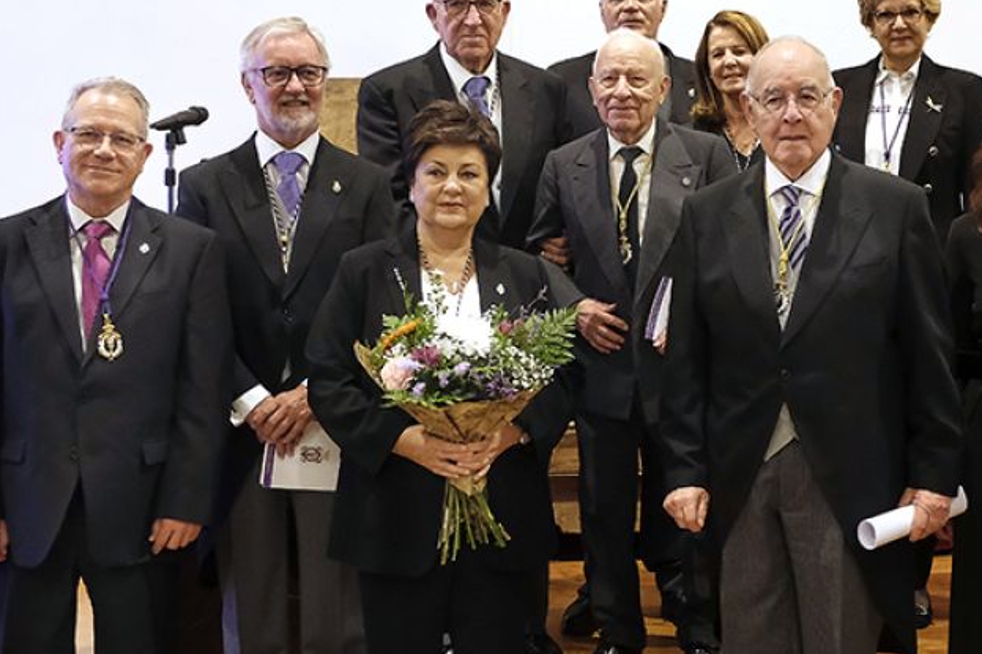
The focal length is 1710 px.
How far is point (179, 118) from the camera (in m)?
4.074
